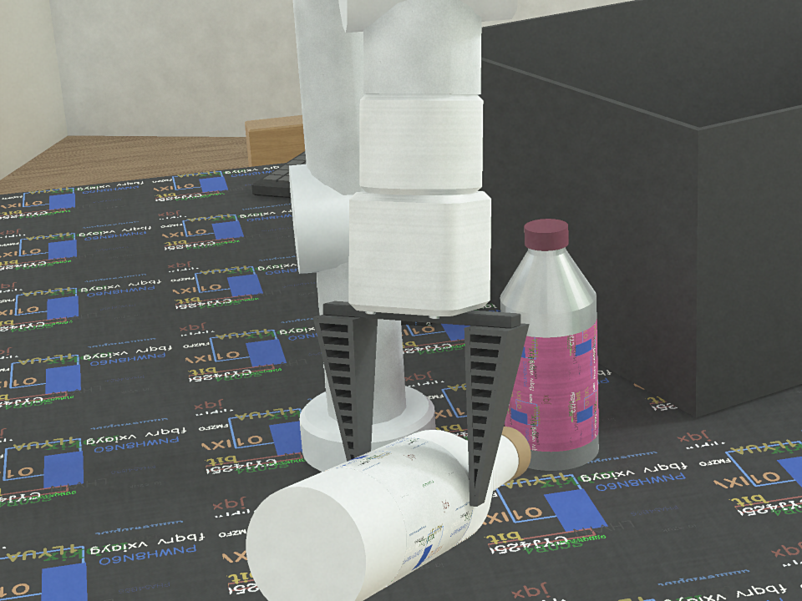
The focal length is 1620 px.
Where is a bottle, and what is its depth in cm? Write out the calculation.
Location: (554, 352)
Opposite edges: (545, 219), (554, 470)
Span in pixels = sqrt((554 - 545)^2 + (470 - 219)^2) = 251 px
Actual span ≈ 17.8 cm
Distance = focal length * actual span / span in pixels = 1620 * 17.8 / 251 = 114.9 cm
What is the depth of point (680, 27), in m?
1.585
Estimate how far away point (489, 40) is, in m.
1.484
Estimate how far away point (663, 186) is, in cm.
117.2
